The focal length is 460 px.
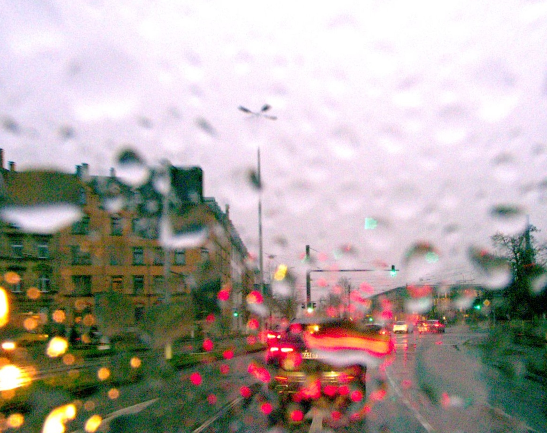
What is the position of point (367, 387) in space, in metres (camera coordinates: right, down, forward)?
(1.57, 2.78, 7.15)

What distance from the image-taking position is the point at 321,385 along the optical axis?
7298mm

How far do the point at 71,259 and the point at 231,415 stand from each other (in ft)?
169

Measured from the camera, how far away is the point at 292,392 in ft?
24.1

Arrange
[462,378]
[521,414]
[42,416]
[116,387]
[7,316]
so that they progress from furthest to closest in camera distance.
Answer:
[7,316]
[462,378]
[116,387]
[42,416]
[521,414]

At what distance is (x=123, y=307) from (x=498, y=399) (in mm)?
50549

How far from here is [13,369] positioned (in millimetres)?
23892

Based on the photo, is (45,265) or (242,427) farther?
(45,265)

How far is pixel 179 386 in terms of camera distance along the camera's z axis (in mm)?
10576

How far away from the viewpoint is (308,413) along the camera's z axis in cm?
717

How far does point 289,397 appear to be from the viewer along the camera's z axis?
718 centimetres

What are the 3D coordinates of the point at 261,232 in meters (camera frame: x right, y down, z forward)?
(-0.65, 1.04, 28.88)

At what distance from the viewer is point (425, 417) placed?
21.9 ft

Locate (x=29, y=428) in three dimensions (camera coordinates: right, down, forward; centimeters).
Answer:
(-354, 301, 643)

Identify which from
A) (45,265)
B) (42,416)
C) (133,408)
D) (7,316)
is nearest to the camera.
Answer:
(42,416)

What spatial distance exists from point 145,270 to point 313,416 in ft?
164

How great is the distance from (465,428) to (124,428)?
495cm

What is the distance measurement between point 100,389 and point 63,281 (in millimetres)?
47211

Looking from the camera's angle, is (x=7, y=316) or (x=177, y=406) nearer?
(x=177, y=406)

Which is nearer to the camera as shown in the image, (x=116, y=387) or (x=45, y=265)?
(x=116, y=387)

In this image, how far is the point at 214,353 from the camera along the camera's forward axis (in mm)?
19200

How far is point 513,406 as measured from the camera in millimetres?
7266

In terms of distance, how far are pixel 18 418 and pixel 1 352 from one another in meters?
19.5
